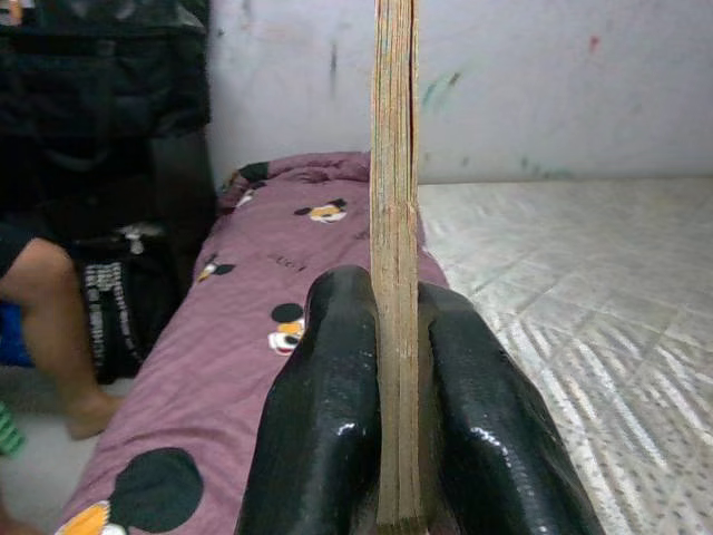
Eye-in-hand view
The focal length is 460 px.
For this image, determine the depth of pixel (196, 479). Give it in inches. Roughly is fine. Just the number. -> 19
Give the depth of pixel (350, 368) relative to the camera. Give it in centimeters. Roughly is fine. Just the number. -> 6
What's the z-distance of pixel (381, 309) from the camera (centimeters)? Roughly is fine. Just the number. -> 8
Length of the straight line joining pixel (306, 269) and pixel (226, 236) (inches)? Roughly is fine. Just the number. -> 11
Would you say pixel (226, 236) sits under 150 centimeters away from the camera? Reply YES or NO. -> YES.
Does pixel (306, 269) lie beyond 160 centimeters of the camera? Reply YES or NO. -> NO.
